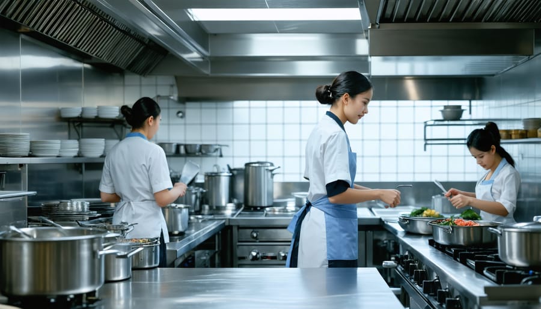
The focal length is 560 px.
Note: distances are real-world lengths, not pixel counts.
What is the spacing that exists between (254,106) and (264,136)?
27 centimetres

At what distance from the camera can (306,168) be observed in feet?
9.11

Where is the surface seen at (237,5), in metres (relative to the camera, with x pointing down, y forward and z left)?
(-0.79, 2.94, 0.18)

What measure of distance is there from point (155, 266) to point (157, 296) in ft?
1.51

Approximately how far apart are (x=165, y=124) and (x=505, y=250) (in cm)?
350

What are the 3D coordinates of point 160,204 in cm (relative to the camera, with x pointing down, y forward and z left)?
(26, 289, 57)

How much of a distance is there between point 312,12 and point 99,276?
2595 mm

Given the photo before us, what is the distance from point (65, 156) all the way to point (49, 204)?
40 cm

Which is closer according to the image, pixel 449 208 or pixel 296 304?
pixel 296 304

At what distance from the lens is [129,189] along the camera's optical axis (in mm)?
2924

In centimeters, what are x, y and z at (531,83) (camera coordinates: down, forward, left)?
(-47, 368, -172)

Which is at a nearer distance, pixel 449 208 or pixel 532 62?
pixel 532 62

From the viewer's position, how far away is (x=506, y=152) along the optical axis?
3445mm

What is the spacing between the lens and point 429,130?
15.4ft

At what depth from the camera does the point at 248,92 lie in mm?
4699

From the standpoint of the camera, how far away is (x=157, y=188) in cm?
284

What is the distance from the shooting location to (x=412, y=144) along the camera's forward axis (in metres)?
4.74

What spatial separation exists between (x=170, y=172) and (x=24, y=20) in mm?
1894

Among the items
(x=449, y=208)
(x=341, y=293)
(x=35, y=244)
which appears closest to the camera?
(x=35, y=244)

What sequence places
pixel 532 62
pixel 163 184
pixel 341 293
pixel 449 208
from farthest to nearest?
1. pixel 449 208
2. pixel 532 62
3. pixel 163 184
4. pixel 341 293

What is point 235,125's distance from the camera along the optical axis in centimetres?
482

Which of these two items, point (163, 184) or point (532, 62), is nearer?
point (163, 184)

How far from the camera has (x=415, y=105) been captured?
474 cm
